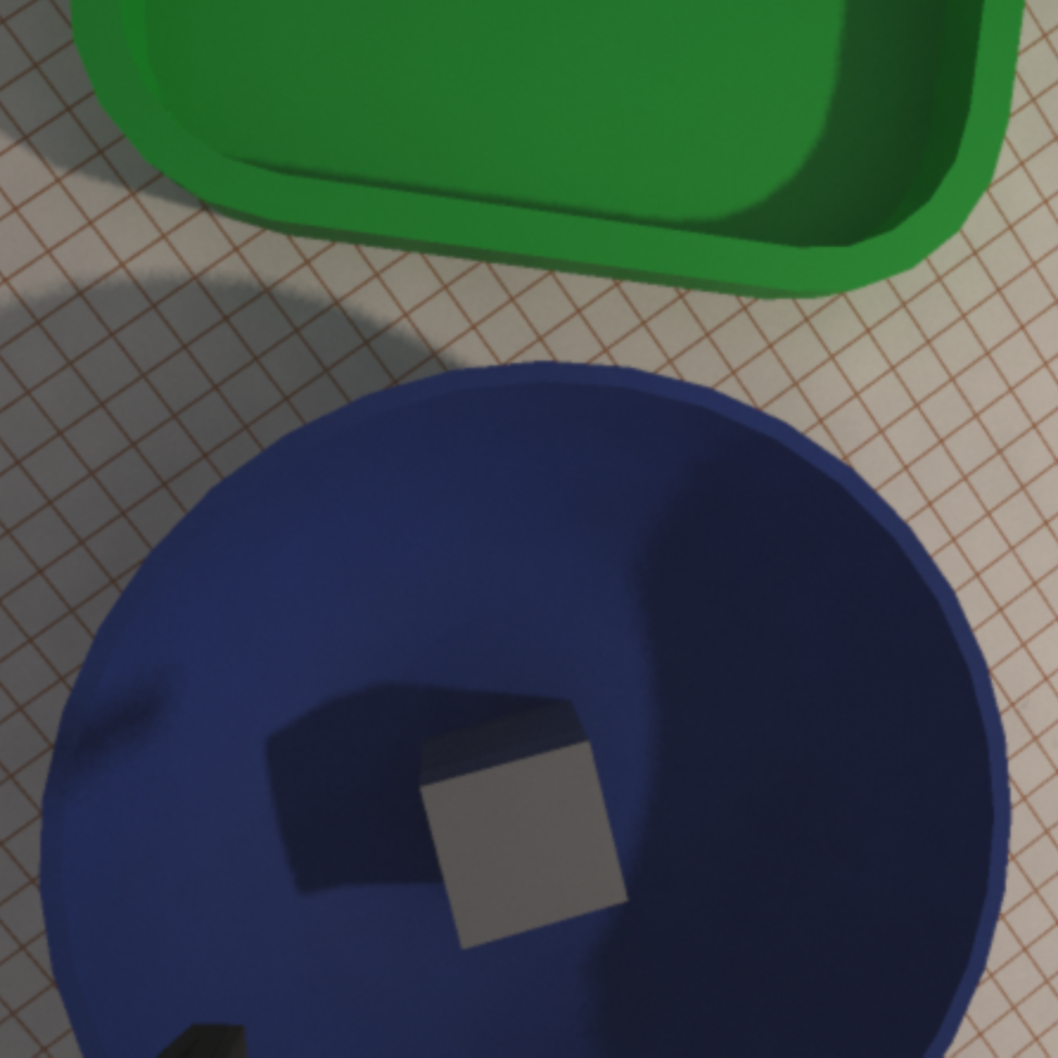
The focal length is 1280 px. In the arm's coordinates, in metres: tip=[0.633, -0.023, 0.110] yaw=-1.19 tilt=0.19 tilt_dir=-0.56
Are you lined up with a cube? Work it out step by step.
Cube: at (520, 824)
Spot straight below the gripper: (602, 750)
Error right in the image ≈ -0.017 m
Error up in the image ≈ -0.003 m
Image right, in the arm's axes = (cos(yaw), sin(yaw)) = (cos(-1.19), sin(-1.19)) = (0.372, -0.928)
Image up, in the arm's axes = (-sin(yaw), cos(yaw)) = (0.928, 0.372)
Move = error right × image right + error up × image up = -0.017 × (0.372, -0.928) + (-0.003) × (0.928, 0.372) = (-0.009, 0.015) m
Goal = tip + move = (0.633, -0.023) + (-0.009, 0.015) = (0.624, -0.008) m
Length of the move = √((-0.009)² + 0.015²) = 0.017 m
Lined up (within 0.02 m)? 0.017 < 0.02, so yes
